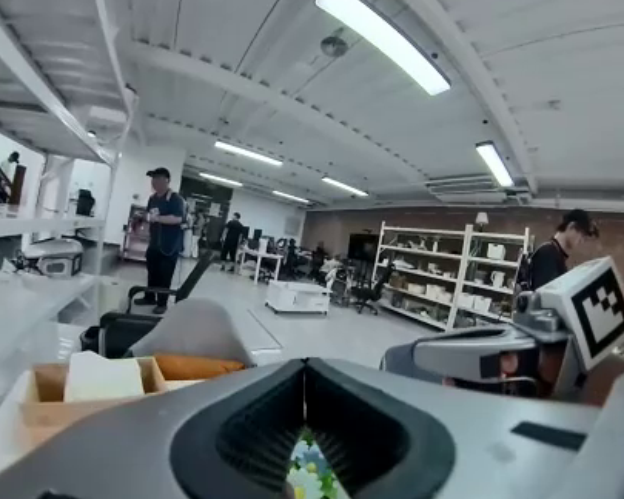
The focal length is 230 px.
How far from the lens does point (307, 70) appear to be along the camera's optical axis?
2.11m

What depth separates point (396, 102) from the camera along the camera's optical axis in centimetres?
236.7

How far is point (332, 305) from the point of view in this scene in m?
4.63

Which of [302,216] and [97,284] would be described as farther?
[302,216]

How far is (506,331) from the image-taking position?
17.4 centimetres

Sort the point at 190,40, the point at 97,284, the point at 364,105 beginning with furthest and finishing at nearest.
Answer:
the point at 364,105 > the point at 190,40 > the point at 97,284

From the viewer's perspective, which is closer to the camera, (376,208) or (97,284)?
(97,284)

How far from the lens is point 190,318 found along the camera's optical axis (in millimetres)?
903

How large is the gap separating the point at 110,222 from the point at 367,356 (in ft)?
18.64

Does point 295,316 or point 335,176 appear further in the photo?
point 335,176

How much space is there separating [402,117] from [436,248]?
2731 mm

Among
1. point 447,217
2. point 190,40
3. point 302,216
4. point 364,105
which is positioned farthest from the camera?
point 302,216

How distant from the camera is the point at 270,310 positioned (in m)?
3.59

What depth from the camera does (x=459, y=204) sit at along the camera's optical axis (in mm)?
4261

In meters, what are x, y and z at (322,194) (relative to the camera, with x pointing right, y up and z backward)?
(0.249, 1.235, -5.154)

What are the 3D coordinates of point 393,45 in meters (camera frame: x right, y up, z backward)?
(0.576, 1.384, -1.240)

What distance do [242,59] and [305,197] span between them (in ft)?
10.61

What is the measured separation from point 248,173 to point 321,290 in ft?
9.77

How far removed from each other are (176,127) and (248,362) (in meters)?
4.56

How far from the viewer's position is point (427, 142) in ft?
9.95

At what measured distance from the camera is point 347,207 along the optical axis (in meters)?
5.33

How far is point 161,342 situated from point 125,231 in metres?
5.00

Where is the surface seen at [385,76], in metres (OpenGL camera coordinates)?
(0.774, 1.760, -2.000)
